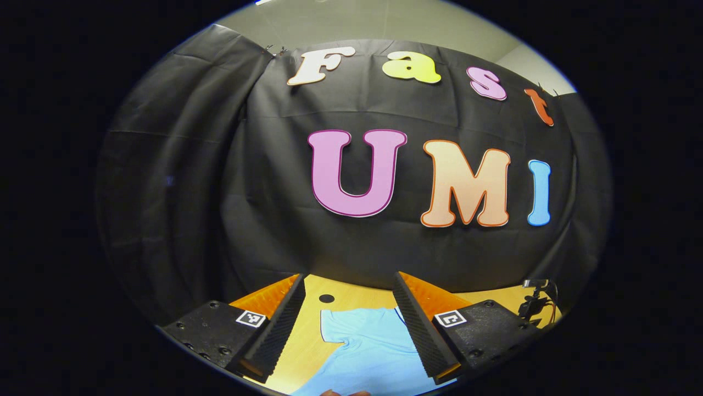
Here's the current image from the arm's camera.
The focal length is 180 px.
- Depth of the surface at (264, 280) minus depth of the surface at (376, 152)?
- about 12.2 cm
- Distance of the surface at (339, 284) from the lens?
- about 59.9 cm
- distance the surface at (325, 271) and the surface at (376, 152)
- about 52.9 cm
- What distance is the surface at (336, 212) from the camera at?
- about 57.3 cm
